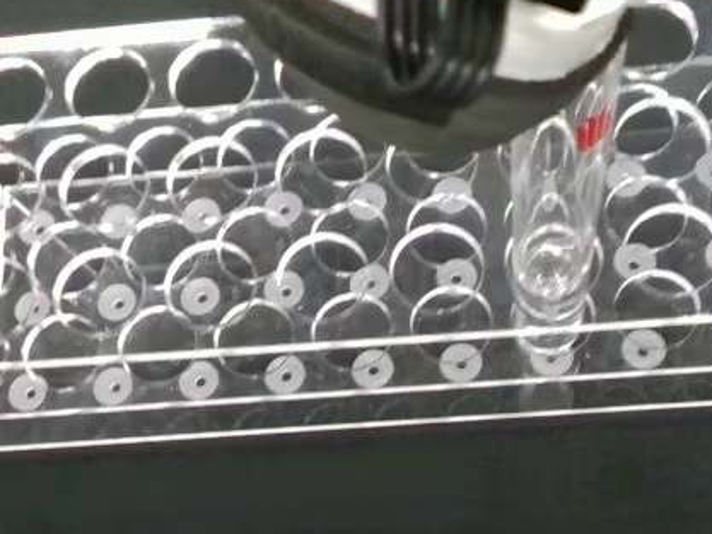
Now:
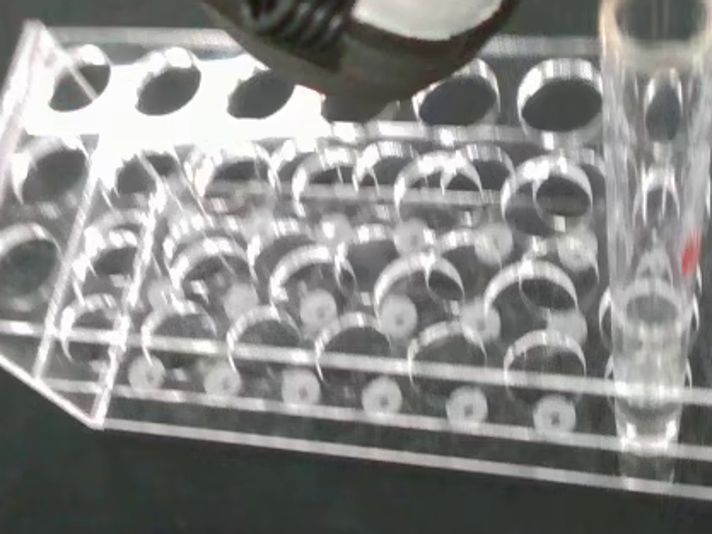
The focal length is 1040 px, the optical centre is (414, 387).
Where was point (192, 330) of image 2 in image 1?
[79, 342]
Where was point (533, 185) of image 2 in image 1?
hidden
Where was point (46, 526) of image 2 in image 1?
out of view
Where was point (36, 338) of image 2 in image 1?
out of view
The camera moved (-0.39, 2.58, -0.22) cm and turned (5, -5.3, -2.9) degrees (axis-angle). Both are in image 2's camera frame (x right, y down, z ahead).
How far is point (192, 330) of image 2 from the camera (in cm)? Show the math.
Same point in image 1: (79, 342)
Lens distortion: small
Without the rotation = (79, 342) rotated by (-5, 5.3, 2.9) degrees = (183, 419)
Disparity in y = 419 - 330 = 89 px
Pixels from centre = 419 - 387 = 32 px
Depth = (focal length * move down - pixels from centre * move ahead) / disparity = (1040 * 2.58 - 32 * (-0.22)) / 89 = (2683.2 - (-7.04)) / 89 = 2690.24 / 89 = 30.2 cm
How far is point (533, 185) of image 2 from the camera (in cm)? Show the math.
Same point in image 1: hidden, so can't triangulate
Depth by eye: about 29.9 cm
